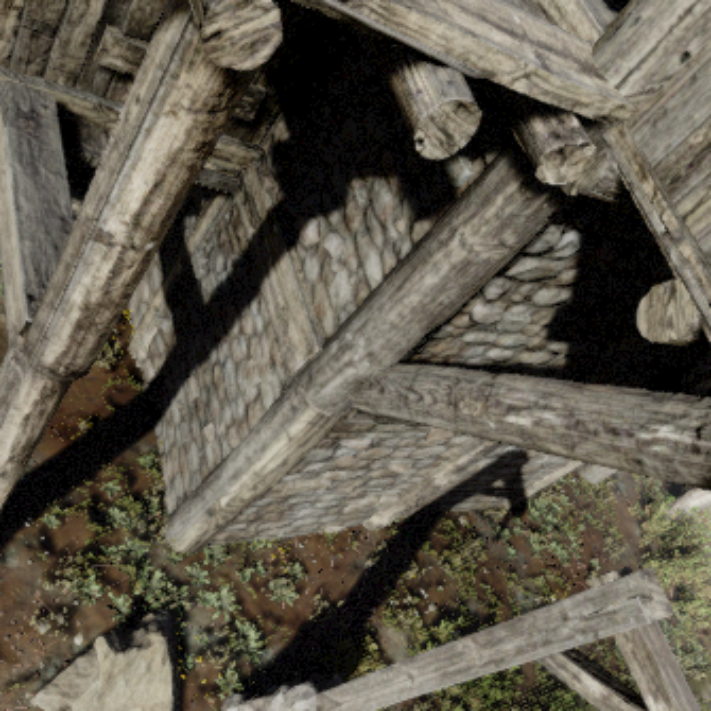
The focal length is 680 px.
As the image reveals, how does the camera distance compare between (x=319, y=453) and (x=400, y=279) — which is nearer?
(x=400, y=279)

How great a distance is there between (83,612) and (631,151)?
6449mm

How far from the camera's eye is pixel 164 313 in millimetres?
8232

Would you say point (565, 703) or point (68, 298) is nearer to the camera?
point (68, 298)

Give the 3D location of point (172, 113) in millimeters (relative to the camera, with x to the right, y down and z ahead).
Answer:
(-806, -1050, 3073)

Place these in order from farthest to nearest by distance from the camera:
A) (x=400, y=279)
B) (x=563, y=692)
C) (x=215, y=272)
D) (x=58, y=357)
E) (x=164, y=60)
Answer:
(x=563, y=692) > (x=215, y=272) > (x=400, y=279) > (x=58, y=357) > (x=164, y=60)

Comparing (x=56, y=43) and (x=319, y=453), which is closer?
(x=56, y=43)

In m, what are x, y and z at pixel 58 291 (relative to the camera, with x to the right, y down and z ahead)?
(-1.72, -0.35, 3.93)

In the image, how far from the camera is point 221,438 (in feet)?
22.6

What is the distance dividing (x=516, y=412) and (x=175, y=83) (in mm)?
2590

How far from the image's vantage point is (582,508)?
11391mm

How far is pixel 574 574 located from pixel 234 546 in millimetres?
5578

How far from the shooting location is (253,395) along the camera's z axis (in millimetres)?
6437

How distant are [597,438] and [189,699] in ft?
17.4

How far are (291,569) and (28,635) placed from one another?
297 cm

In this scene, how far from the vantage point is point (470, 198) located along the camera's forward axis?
14.6 feet

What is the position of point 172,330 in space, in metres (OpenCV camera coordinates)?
(-2.16, -0.27, 8.04)

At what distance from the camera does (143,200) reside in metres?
3.38

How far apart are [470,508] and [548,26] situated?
7.47m

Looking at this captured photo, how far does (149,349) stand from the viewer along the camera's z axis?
28.3ft

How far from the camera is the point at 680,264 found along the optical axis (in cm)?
344

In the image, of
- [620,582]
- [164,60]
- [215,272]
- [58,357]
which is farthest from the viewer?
[215,272]

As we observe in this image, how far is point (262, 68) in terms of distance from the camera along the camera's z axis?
592 centimetres
